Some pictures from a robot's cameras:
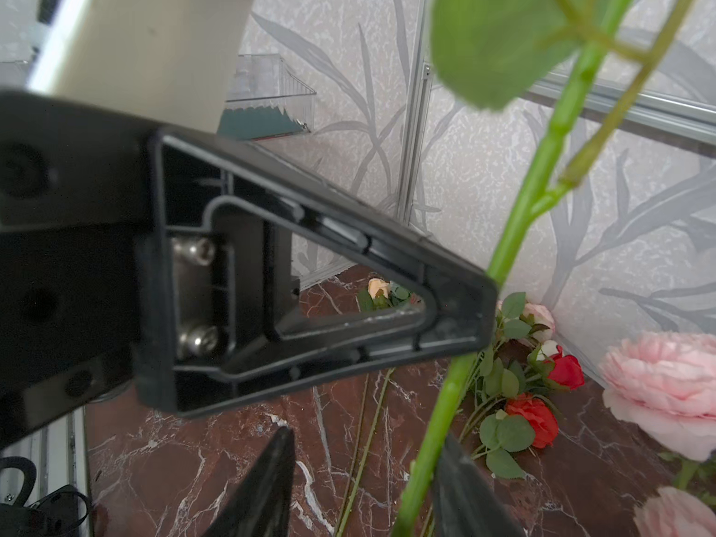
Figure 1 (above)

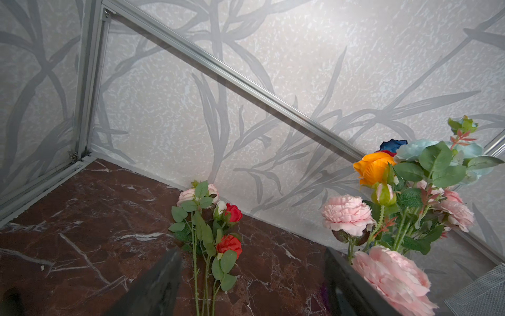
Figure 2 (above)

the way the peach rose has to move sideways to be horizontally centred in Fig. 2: left.
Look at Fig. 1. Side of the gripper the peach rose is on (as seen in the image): right
